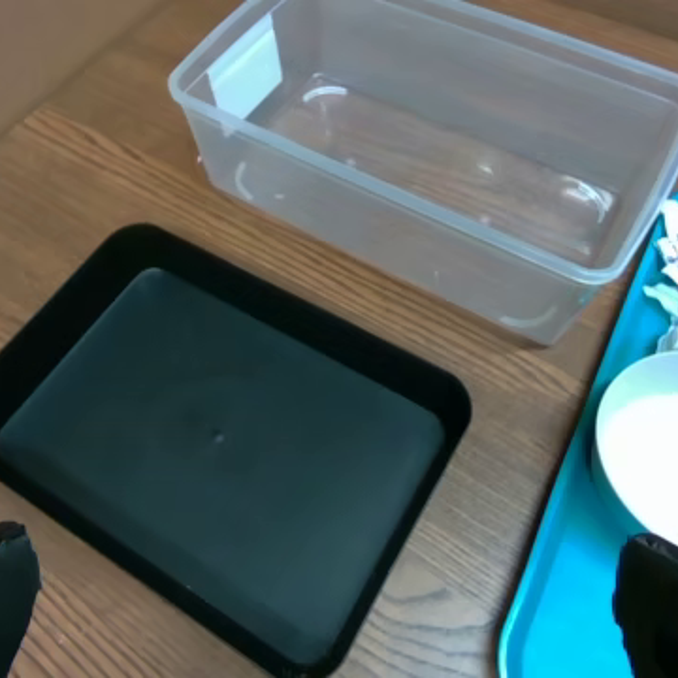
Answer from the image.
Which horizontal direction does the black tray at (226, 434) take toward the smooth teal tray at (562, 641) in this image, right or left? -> Right.
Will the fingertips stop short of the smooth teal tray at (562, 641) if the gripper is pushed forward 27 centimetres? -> No.
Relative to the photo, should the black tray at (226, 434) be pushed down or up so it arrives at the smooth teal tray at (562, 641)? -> Down.
